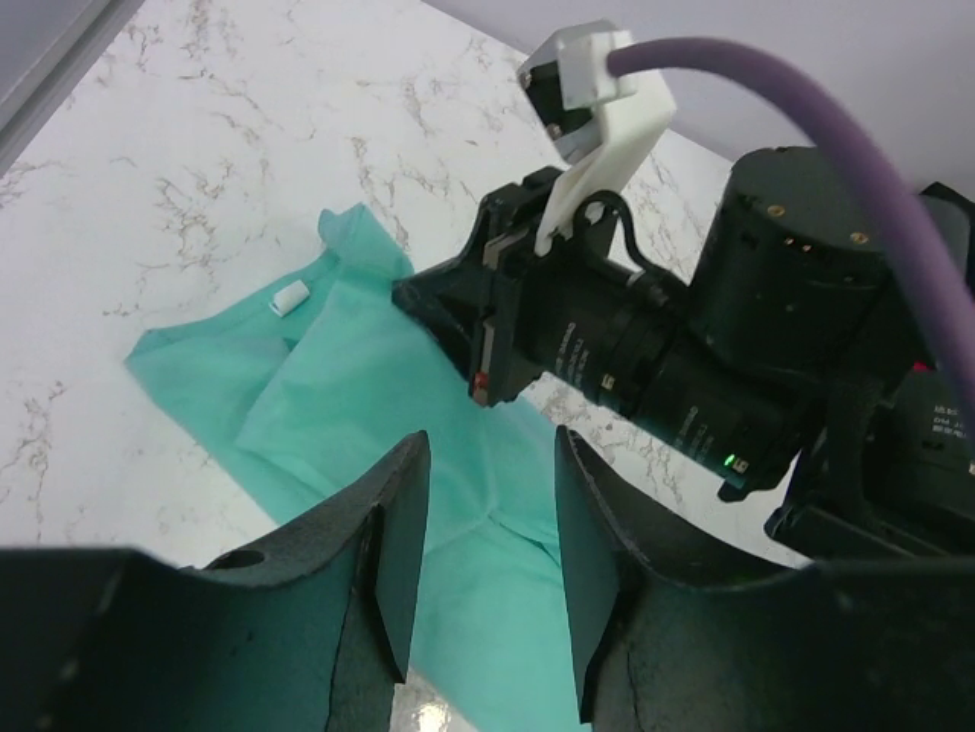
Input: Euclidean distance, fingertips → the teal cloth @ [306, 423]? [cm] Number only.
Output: 26.6
